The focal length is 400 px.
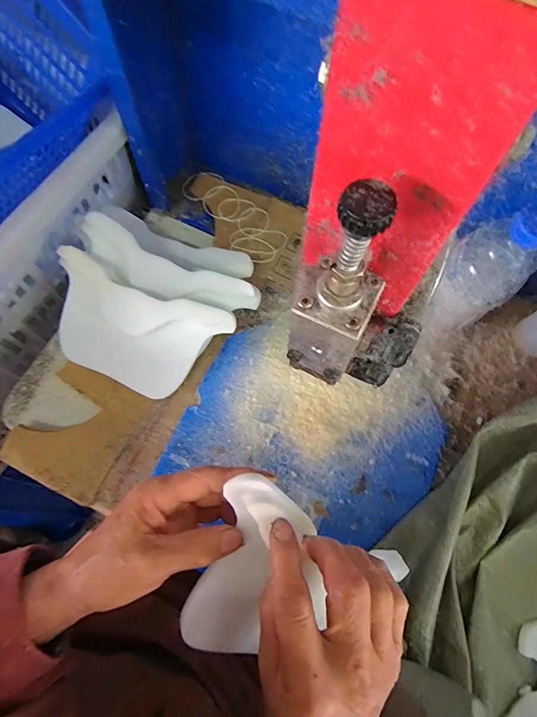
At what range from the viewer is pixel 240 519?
10.94 inches

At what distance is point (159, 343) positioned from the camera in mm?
471

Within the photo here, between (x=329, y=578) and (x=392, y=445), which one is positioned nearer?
(x=329, y=578)

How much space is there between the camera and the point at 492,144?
11.6 centimetres

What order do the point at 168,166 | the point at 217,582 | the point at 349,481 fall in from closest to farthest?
the point at 217,582 < the point at 349,481 < the point at 168,166

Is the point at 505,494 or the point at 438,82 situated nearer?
the point at 438,82

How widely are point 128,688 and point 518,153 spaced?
64.3 centimetres

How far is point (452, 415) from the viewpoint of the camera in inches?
19.39

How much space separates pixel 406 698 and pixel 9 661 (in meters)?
0.31

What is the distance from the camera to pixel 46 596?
0.839 ft

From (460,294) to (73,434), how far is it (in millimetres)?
486

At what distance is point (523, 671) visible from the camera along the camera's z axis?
0.40 m

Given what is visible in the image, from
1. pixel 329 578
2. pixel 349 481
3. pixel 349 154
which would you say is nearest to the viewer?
pixel 349 154

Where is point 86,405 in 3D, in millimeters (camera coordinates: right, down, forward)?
(-230, 60, 500)

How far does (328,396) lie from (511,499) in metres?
0.21

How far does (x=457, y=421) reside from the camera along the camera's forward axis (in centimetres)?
49.0

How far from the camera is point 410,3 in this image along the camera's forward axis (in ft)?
0.31

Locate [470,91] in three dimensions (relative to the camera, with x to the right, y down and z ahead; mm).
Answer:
(54, -71, 106)

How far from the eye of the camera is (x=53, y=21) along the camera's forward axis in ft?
1.62

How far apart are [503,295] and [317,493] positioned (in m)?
0.31

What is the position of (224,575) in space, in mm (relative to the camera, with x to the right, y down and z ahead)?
(-32, 157, 286)

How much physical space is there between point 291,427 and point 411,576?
0.20 m

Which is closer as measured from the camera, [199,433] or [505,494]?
[505,494]
